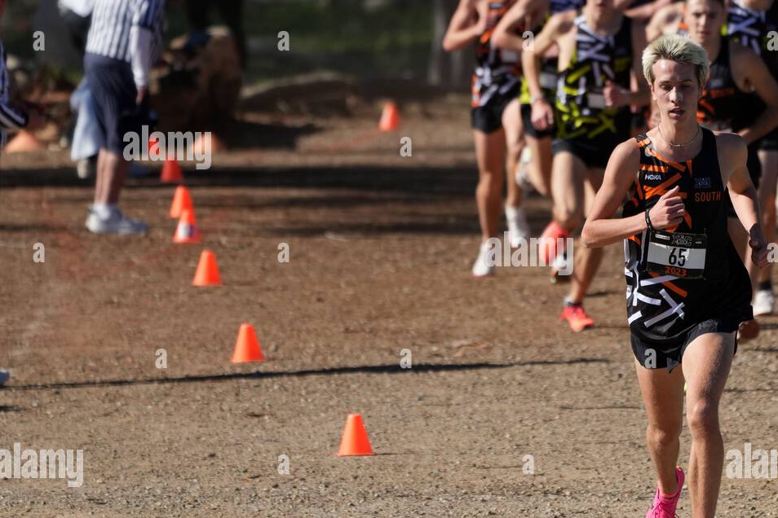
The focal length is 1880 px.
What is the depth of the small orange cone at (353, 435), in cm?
889.8
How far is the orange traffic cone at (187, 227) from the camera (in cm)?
1410.2
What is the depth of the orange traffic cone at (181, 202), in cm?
1476.6
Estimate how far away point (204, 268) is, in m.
12.789
